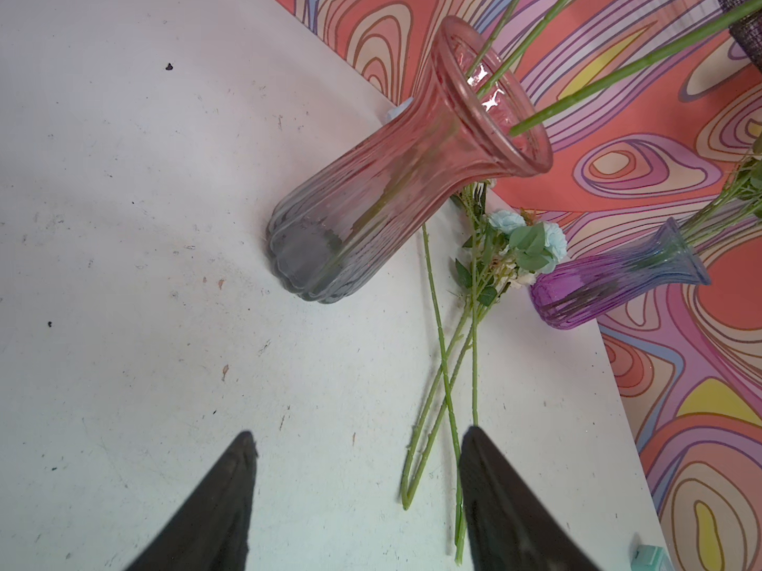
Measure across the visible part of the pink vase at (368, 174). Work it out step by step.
Physical size ≈ 21.9 cm
Edge pixels: (265, 239), (518, 81)
Size in the image = √((518 − 265)² + (239 − 81)²) = 298 px
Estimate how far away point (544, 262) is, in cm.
49.3
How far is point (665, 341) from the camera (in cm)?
74.1
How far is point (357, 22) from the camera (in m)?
0.55
